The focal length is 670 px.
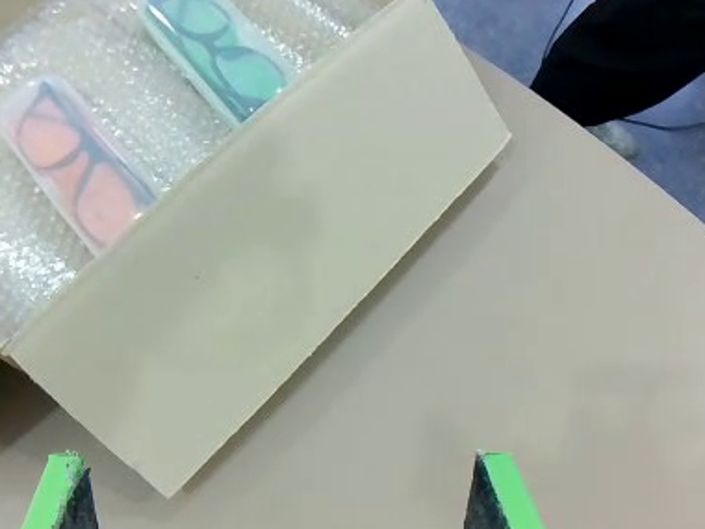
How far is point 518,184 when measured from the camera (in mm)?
481

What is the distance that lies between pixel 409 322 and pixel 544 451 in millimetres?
124

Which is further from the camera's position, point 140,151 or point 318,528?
point 140,151

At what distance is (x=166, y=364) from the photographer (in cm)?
35.1

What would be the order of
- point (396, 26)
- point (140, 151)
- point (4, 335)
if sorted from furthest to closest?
point (140, 151) → point (396, 26) → point (4, 335)

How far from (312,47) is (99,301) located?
26.5 cm

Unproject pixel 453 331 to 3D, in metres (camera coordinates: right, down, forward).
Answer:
(0.066, 0.043, 0.437)

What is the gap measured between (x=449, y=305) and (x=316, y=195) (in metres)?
0.12

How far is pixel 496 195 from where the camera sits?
1.561 feet

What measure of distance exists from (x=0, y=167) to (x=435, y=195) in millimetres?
307

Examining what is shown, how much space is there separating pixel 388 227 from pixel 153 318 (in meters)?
0.15

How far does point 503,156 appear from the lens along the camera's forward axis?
0.49 meters

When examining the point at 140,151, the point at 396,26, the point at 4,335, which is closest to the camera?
the point at 4,335

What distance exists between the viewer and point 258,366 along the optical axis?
380mm

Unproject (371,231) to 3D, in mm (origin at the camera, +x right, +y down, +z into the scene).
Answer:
(12, -20, 410)

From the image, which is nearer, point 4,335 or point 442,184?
point 4,335

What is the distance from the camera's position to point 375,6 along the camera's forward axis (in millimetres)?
466

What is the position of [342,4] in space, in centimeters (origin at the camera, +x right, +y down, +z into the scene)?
(-0.7, -19.6, 48.4)

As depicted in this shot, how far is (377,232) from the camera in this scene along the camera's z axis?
16.22 inches

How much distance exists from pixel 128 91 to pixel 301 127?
0.17 meters

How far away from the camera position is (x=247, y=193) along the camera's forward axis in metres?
0.36

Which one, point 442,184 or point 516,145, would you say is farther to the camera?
point 516,145

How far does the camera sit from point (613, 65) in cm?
100.2
